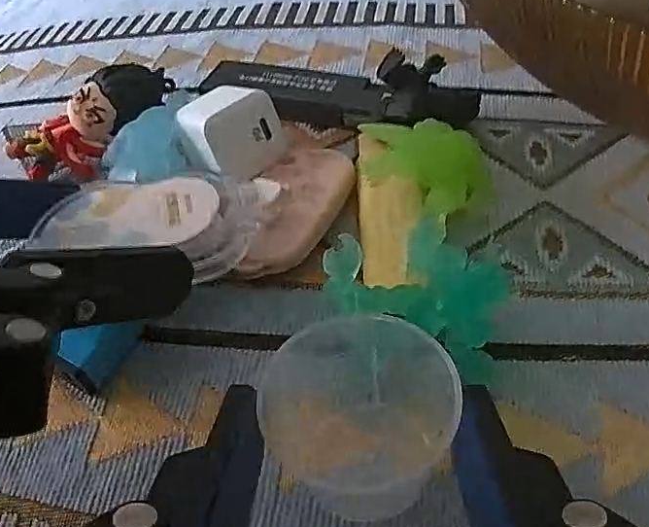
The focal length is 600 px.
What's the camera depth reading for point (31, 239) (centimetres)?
16.3 centimeters, roughly.
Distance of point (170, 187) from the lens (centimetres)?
That's 17.2 centimeters.
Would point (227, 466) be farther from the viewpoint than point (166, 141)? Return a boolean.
false
